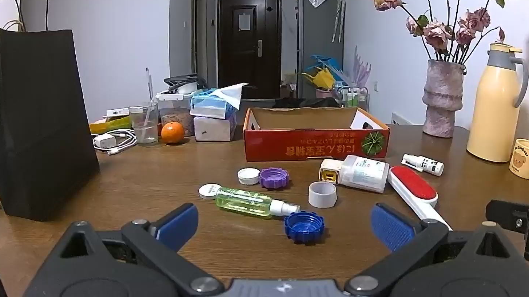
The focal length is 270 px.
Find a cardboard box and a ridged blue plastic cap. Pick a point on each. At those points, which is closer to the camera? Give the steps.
Cardboard box: at (303, 133), depth ≈ 56.4 cm
Ridged blue plastic cap: at (295, 228), depth ≈ 35.7 cm
Compare the depths: 35.7 < 56.4
Closer: ridged blue plastic cap
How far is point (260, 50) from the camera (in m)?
4.72
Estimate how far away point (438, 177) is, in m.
0.50
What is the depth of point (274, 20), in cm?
456.0
